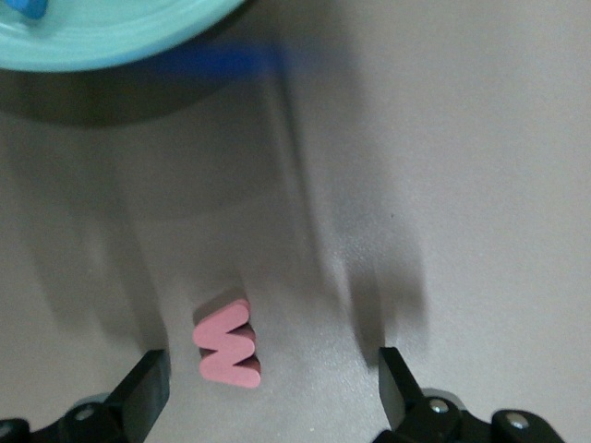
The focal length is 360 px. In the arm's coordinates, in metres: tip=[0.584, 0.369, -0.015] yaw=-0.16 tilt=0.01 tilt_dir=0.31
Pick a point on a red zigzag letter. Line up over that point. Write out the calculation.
Red zigzag letter: pixel (218, 334)
Going straight down, the gripper lands at: (273, 352)
Error right in the image ≈ -0.021 m
Error up in the image ≈ 0.017 m
Image right, in the arm's axes = (cos(yaw), sin(yaw)) = (cos(-0.16), sin(-0.16)) = (0.987, -0.159)
Image up, in the arm's axes = (-sin(yaw), cos(yaw)) = (0.159, 0.987)
Move = error right * image right + error up * image up = -0.021 * (0.987, -0.159) + 0.017 * (0.159, 0.987) = (-0.018, 0.020) m
Goal = tip + move = (0.584, 0.369) + (-0.018, 0.020) = (0.566, 0.389) m
Distance to move = sqrt((-0.018)^2 + 0.020^2) = 0.027 m
Lined up already (within 0.02 m)? 0.027 >= 0.02, so no
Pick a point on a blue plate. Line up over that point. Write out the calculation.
Blue plate: pixel (80, 34)
Going straight down, the gripper lands at: (273, 352)
Error right in the image ≈ -0.068 m
Error up in the image ≈ 0.133 m
Image right, in the arm's axes = (cos(yaw), sin(yaw)) = (cos(-0.16), sin(-0.16)) = (0.987, -0.159)
Image up, in the arm's axes = (-sin(yaw), cos(yaw)) = (0.159, 0.987)
Move = error right * image right + error up * image up = -0.068 * (0.987, -0.159) + 0.133 * (0.159, 0.987) = (-0.046, 0.142) m
Goal = tip + move = (0.584, 0.369) + (-0.046, 0.142) = (0.538, 0.511) m
Distance to move = sqrt((-0.046)^2 + 0.142^2) = 0.149 m
Lined up already (within 0.02 m)? 0.149 >= 0.02, so no
